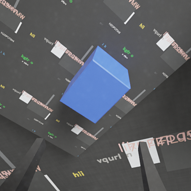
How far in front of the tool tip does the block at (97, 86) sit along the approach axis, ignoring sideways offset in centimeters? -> 1.6
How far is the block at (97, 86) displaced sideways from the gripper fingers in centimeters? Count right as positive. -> +0.3
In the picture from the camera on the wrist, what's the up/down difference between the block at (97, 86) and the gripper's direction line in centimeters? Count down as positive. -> -3.3
